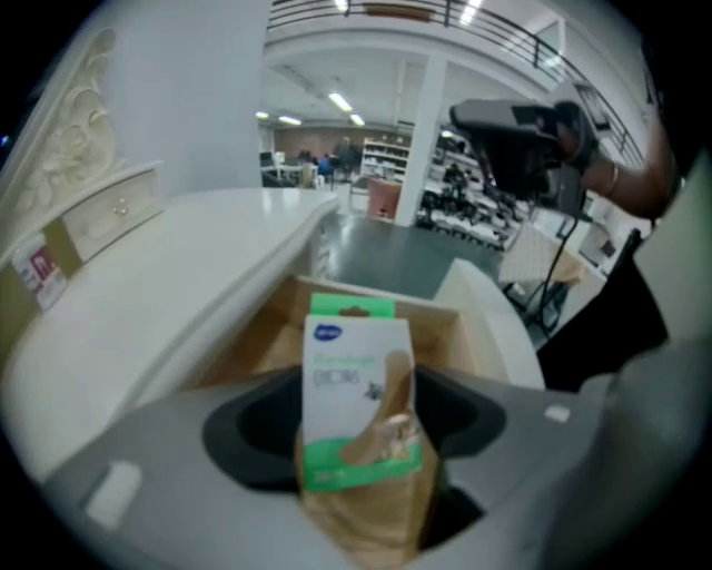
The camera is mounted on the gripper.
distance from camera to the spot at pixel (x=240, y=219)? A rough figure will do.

16 centimeters

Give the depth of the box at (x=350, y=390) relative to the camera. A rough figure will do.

8 centimeters

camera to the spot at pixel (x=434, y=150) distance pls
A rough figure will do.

150 centimeters

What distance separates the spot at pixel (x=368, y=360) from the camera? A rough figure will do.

9 centimeters

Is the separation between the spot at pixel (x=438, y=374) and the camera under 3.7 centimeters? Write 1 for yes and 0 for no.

0

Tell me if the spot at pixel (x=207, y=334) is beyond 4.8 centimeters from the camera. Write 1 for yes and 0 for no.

1

